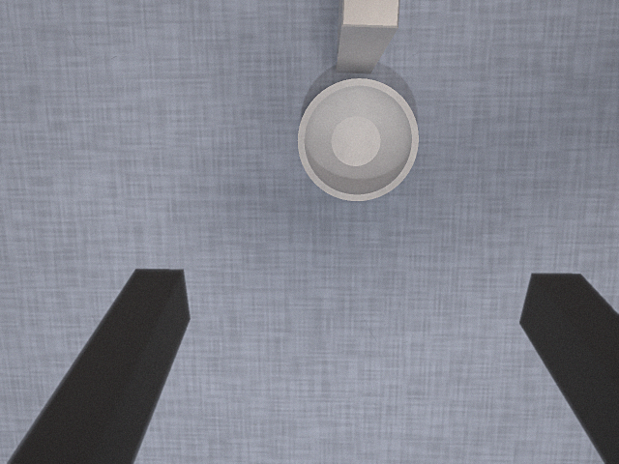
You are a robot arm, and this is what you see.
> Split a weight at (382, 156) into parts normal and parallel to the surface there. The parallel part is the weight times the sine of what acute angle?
27°
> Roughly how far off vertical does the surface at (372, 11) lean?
90°
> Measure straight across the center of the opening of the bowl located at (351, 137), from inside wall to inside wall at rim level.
0.08 metres
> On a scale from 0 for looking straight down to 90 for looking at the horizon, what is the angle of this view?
10°
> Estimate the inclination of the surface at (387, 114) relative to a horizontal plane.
38°
